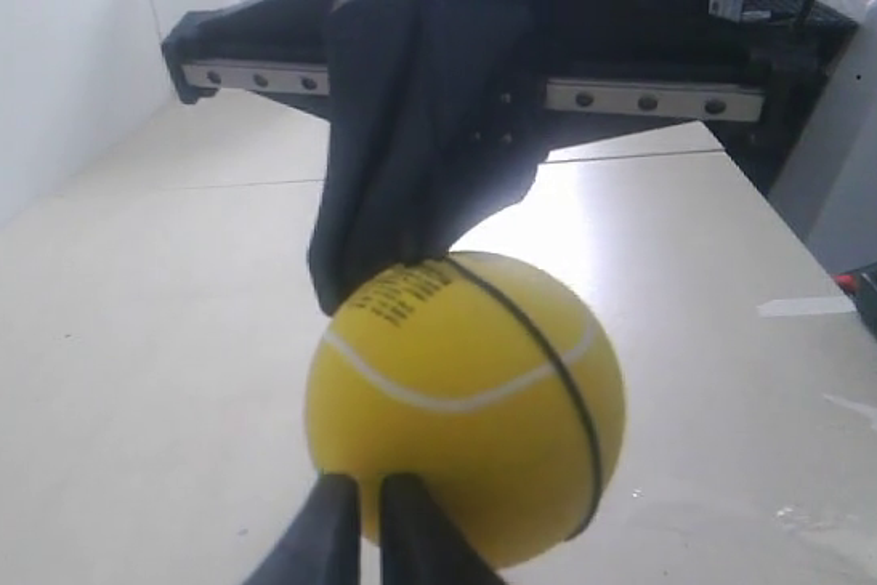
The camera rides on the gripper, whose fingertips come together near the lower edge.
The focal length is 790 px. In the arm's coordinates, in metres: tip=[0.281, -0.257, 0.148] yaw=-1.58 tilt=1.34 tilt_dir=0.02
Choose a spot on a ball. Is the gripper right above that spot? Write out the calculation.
Ball: pixel (465, 409)
Where the gripper would land: below the picture
Gap right in the picture ≈ 0.015 m
Gap up in the picture ≈ 0.020 m
Picture right, in the arm's axes = (cos(yaw), sin(yaw)) = (cos(-1.58), sin(-1.58)) = (-0.009, -1.000)
Picture up, in the arm's axes = (-sin(yaw), cos(yaw)) = (1.000, -0.009)
Move = gap right × picture right + gap up × picture up = 0.015 × (-0.009, -1.000) + 0.020 × (1.000, -0.009) = (0.020, -0.015) m
Target = tip + move = (0.281, -0.257) + (0.020, -0.015) = (0.301, -0.272) m
Length of the move = √(0.020² + (-0.015)²) = 0.025 m
Lined up (within 0.02 m)? 0.025 ≥ 0.02, so no
